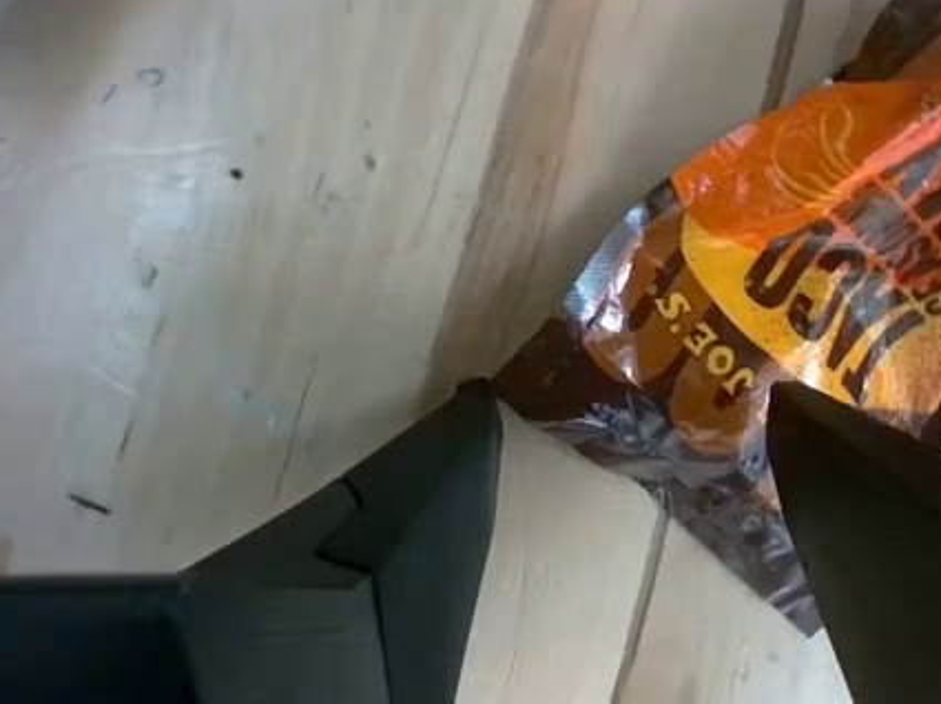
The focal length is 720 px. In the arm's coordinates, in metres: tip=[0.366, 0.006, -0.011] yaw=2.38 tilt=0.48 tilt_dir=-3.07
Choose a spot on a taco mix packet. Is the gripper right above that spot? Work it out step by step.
Taco mix packet: at (833, 260)
Going straight down, the gripper lands at: (649, 426)
Gap right in the picture ≈ 0.016 m
Gap up in the picture ≈ 0.025 m
Picture right, in the arm's axes = (cos(yaw), sin(yaw)) = (cos(2.38), sin(2.38)) = (-0.724, 0.690)
Picture up, in the arm's axes = (-sin(yaw), cos(yaw)) = (-0.690, -0.724)
Move = gap right · picture right + gap up · picture up = 0.016 · (-0.724, 0.690) + 0.025 · (-0.690, -0.724) = (-0.029, -0.007) m
Goal = tip + move = (0.366, 0.006) + (-0.029, -0.007) = (0.337, -0.001) m
Length of the move = √((-0.029)² + (-0.007)²) = 0.030 m
Lined up (within 0.02 m)? 0.030 ≥ 0.02, so no
